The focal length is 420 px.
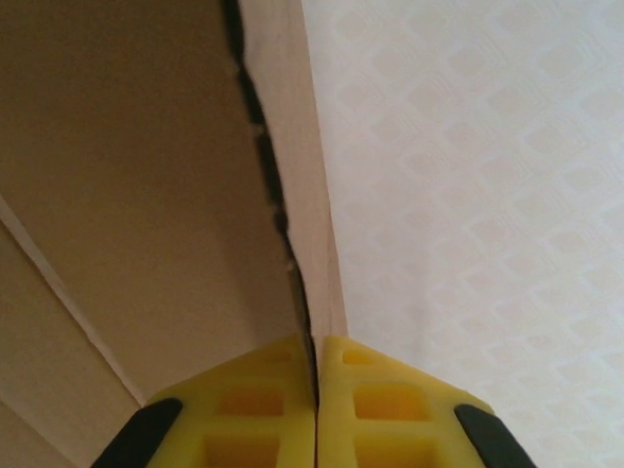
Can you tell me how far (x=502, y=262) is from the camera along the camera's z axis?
0.423m

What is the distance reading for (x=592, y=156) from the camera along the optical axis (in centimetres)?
34.2

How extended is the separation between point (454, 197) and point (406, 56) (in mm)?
143

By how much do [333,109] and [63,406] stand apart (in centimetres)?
35.5

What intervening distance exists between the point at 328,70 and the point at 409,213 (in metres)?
0.169

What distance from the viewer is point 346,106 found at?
0.417 m

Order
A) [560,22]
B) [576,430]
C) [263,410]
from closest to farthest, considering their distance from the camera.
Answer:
1. [263,410]
2. [560,22]
3. [576,430]

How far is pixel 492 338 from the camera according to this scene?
1.554ft

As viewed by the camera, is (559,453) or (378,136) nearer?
(378,136)

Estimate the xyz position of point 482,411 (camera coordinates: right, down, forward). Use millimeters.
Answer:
(26, 27, 62)

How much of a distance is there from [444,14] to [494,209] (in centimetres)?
18.3

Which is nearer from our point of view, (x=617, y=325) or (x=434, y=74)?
(x=434, y=74)

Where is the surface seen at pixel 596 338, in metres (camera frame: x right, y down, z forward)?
(0.290, 0.106, 0.418)

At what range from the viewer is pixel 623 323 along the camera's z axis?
0.399m

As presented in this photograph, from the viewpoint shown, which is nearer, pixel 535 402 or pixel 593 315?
pixel 593 315

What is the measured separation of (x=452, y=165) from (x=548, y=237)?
0.113 metres

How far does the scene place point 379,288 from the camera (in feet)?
1.679

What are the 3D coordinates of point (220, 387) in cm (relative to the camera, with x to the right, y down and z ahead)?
(-1.6, 2.6, 7.2)

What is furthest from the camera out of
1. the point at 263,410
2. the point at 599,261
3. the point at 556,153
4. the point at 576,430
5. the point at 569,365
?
the point at 576,430

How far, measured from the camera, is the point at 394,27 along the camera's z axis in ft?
1.190

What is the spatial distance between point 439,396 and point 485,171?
36.1cm

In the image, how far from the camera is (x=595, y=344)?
42.2cm

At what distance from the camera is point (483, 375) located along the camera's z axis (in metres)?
0.507
